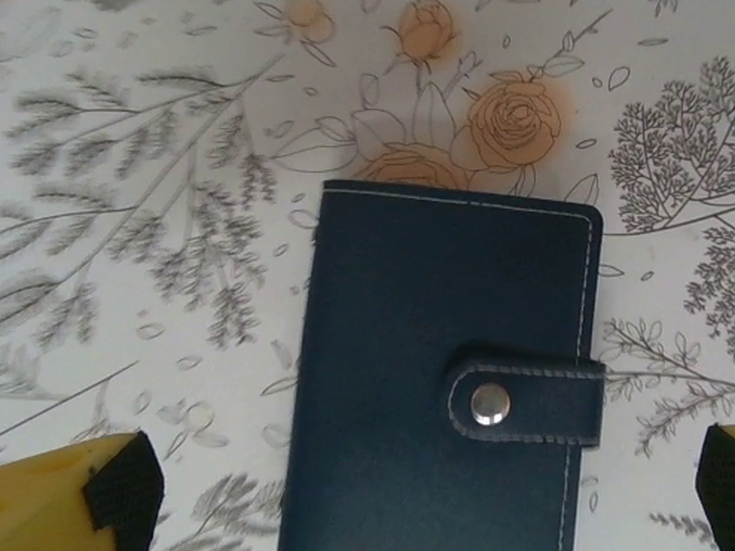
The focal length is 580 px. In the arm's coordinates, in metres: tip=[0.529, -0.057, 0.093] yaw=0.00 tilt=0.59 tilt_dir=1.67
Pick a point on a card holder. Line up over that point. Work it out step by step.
Card holder: at (442, 399)
Spot straight below the gripper: (443, 409)
Error right in the image ≈ 0.000 m
Error up in the image ≈ 0.002 m
Image right, in the arm's axes = (cos(yaw), sin(yaw)) = (cos(0.00), sin(0.00)) = (1.000, 0.000)
Image up, in the arm's axes = (-sin(yaw), cos(yaw)) = (0.000, 1.000)
Move = error right × image right + error up × image up = 0.000 × (1.000, 0.000) + 0.002 × (0.000, 1.000) = (0.000, 0.002) m
Goal = tip + move = (0.529, -0.057) + (0.000, 0.002) = (0.529, -0.055) m
Length of the move = √(0.000² + 0.002²) = 0.002 m
Lined up already (within 0.02 m)? 0.002 < 0.02, so yes
